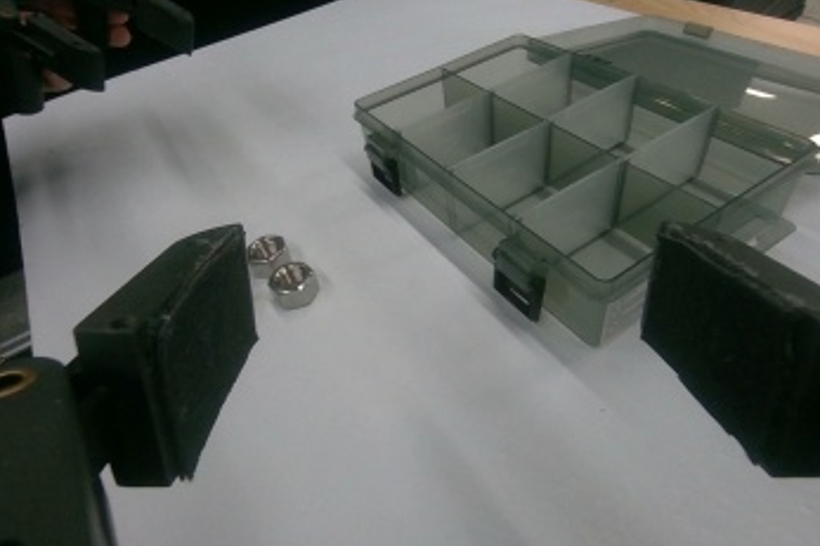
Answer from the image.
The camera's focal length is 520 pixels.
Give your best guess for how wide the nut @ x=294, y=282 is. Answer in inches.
My estimate is 0.8 in.
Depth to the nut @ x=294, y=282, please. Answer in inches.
I'd estimate 10.0 in.
